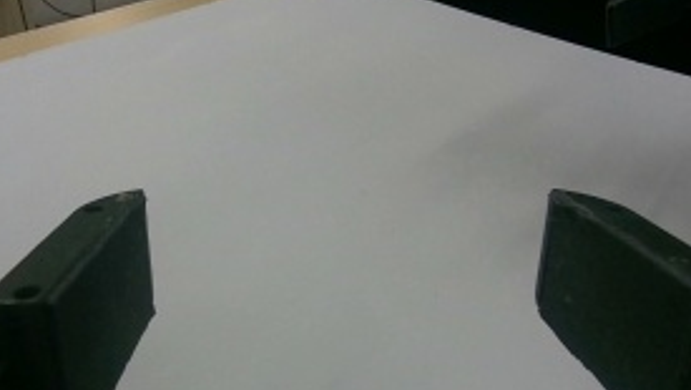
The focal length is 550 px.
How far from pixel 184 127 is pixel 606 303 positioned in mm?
329

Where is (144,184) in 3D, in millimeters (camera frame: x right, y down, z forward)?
(-119, -6, 313)

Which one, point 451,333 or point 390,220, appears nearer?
point 451,333

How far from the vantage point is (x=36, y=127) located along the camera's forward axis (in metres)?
0.347

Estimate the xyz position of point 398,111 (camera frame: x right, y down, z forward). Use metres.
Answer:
(0.040, -0.064, 0.424)

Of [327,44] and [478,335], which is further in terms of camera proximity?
[327,44]

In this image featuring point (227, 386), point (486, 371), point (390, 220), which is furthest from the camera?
point (390, 220)

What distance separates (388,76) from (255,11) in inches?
7.31

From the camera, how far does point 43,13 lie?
1993 millimetres

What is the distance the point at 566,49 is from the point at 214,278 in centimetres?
46.7

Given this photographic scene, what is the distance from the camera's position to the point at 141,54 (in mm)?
456

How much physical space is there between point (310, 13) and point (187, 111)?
0.248m

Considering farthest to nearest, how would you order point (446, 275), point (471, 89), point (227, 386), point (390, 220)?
point (471, 89) > point (390, 220) > point (446, 275) > point (227, 386)

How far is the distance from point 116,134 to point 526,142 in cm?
29.1

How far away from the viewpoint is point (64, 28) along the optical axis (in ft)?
1.728

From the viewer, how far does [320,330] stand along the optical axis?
0.814 ft

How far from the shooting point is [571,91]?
490 mm

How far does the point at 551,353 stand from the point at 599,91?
0.317m

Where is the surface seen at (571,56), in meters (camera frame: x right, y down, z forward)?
(0.224, -0.139, 0.560)

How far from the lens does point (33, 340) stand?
6.3 centimetres

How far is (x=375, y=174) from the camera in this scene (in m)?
0.355

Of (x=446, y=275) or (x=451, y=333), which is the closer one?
(x=451, y=333)

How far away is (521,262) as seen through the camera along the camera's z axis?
30.4 cm
